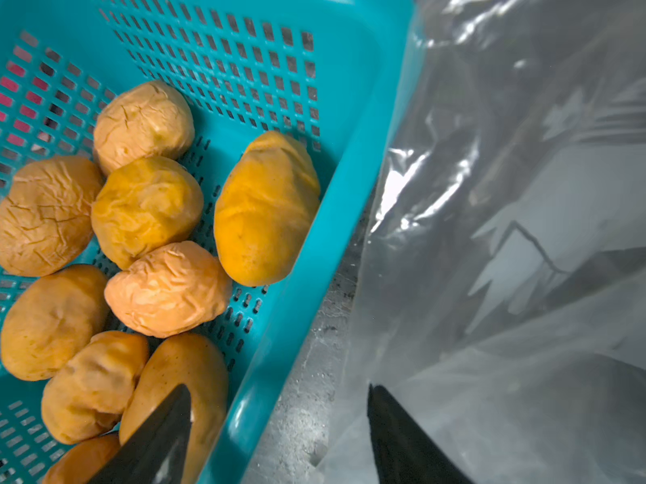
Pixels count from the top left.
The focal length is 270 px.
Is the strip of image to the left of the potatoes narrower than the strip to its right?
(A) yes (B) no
(A) yes

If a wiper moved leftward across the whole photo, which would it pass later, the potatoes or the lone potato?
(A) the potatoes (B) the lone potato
(A) the potatoes

